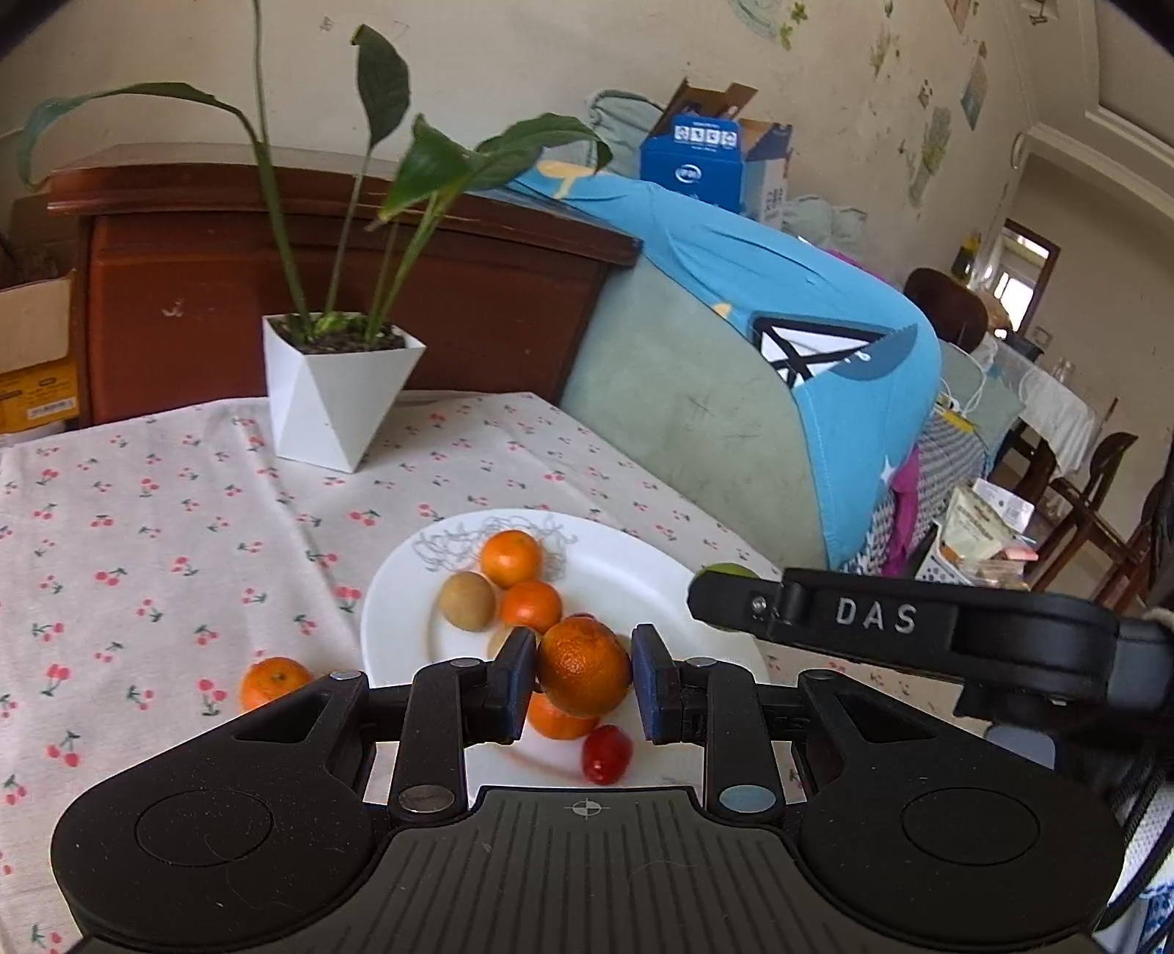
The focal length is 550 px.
If this photo were printed on thin paper and viewed through the back against a light, would the plant appear to the right or left of the red tomato at (607, 753)? Format: JSON
=> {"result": "right"}
On the horizontal interval spanning the centers of the red tomato at (607, 753) and the plant, which end, left or right, is the plant at? Format: JSON
=> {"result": "left"}
If the items were numbered upward starting from the bottom of the picture, which of the brown kiwi or the red tomato at (607, 753) gets the larger number? Format: JSON
=> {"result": "the brown kiwi"}
